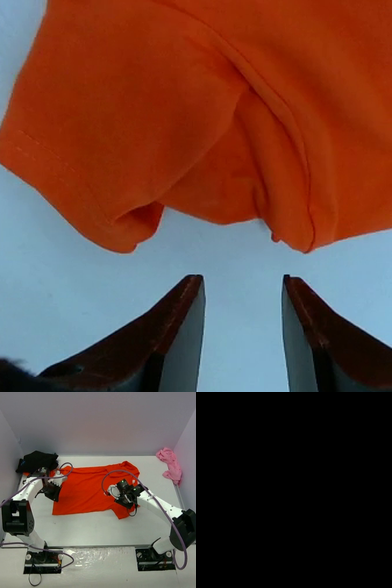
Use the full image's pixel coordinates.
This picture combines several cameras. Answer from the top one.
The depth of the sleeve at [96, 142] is 19.1 cm.
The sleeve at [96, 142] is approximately 8.1 cm in width.
